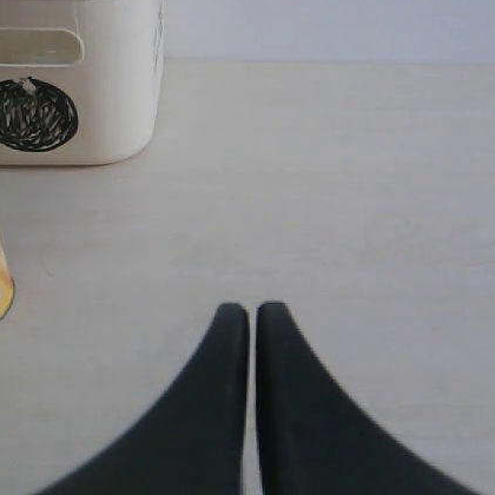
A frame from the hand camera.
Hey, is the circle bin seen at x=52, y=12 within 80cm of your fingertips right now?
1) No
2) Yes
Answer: 2
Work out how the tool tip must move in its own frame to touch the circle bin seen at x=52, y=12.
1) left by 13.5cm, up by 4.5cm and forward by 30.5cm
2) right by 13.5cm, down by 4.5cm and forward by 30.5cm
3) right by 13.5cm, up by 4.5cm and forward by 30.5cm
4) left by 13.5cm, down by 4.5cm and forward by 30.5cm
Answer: 1
